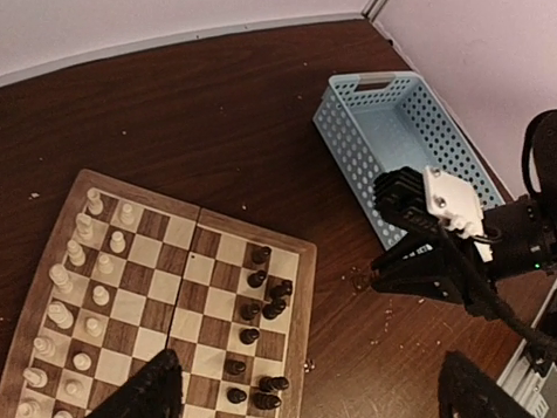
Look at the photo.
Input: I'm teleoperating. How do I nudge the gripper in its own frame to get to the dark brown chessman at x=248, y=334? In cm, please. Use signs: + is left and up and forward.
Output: [6.1, -20.6, 19.7]
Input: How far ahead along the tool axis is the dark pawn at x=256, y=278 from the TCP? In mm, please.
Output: 250
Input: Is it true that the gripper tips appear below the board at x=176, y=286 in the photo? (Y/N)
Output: Y
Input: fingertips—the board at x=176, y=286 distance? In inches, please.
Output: 12.2
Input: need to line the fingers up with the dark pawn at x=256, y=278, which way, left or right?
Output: left
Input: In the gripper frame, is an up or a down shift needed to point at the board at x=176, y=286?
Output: down
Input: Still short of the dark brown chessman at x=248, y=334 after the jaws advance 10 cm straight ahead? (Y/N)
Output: Y
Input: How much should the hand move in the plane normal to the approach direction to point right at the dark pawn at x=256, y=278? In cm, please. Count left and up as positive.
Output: [5.6, -17.7]
